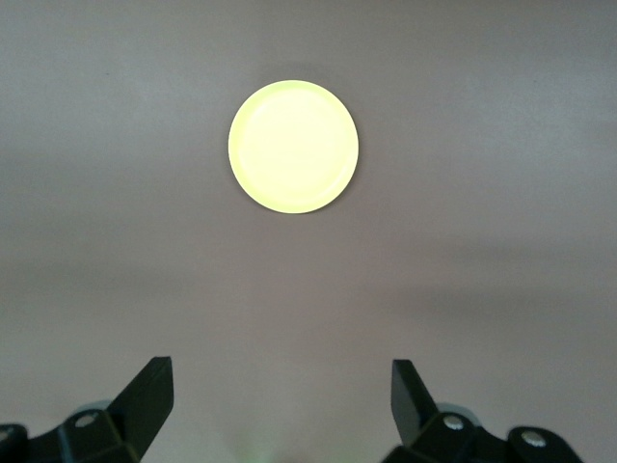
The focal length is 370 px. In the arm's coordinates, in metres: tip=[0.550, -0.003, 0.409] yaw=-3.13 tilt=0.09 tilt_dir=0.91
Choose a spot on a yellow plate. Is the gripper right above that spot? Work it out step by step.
Yellow plate: at (292, 134)
Going straight down, the gripper lands at: (316, 221)
Error right in the image ≈ -0.034 m
Error up in the image ≈ 0.128 m
Image right, in the arm's axes = (cos(yaw), sin(yaw)) = (cos(-3.13), sin(-3.13)) = (-1.000, -0.012)
Image up, in the arm's axes = (-sin(yaw), cos(yaw)) = (0.012, -1.000)
Move = error right × image right + error up × image up = -0.034 × (-1.000, -0.012) + 0.128 × (0.012, -1.000) = (0.036, -0.128) m
Target = tip + move = (0.550, -0.003) + (0.036, -0.128) = (0.586, -0.131) m
Distance to move = √(0.036² + (-0.128)²) = 0.133 m
Lined up (within 0.02 m)? 0.133 ≥ 0.02, so no
